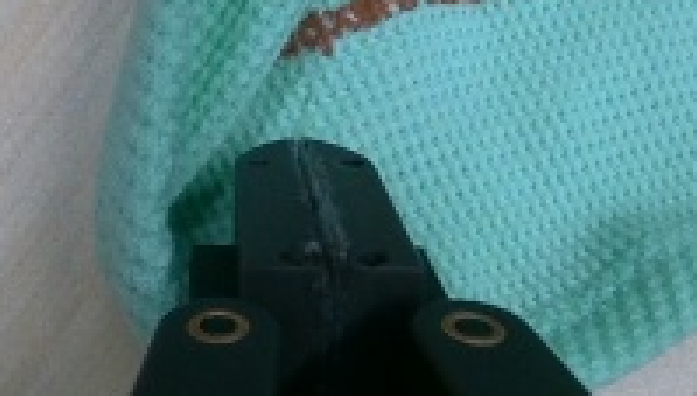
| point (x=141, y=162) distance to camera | 8.9 cm. |
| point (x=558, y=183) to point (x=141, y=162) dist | 5.5 cm. |
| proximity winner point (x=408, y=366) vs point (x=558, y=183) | Point (x=408, y=366). |
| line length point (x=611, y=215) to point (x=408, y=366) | 4.6 cm. |
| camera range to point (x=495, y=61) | 10.9 cm. |
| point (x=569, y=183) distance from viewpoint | 10.7 cm. |
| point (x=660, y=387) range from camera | 12.1 cm. |
